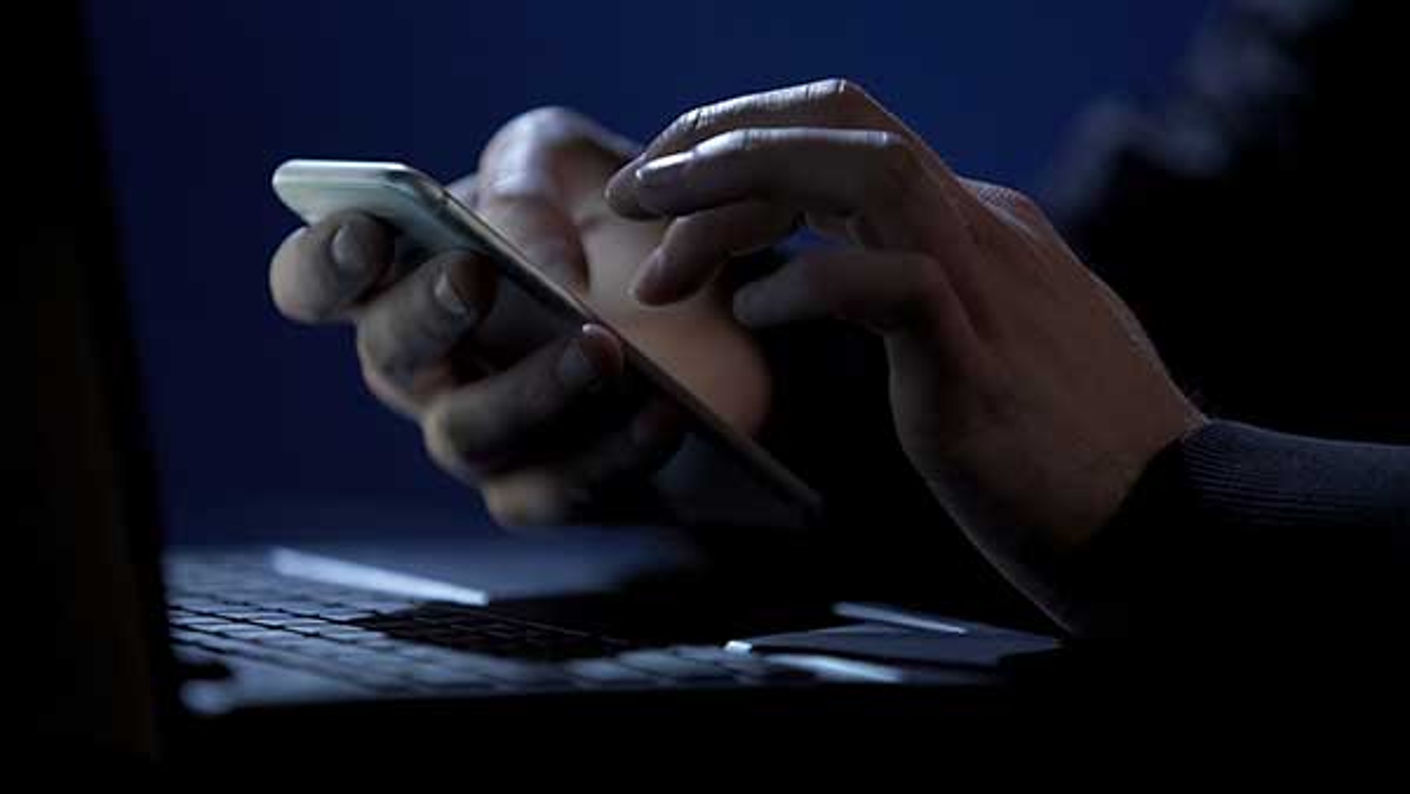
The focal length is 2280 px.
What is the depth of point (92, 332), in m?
0.49
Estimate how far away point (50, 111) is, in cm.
48.7
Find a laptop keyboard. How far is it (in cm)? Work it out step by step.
Location: (417, 640)
Edge pixels: (168, 607), (807, 677)
Size in the image = sqrt((807 - 168)^2 + (677 - 607)^2) = 643 px
Real size: about 17.0 cm
Distance from the camera = focal length * real size / size in the image = 2280 * 17.0 / 643 = 60.3 cm
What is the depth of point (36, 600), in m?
0.49
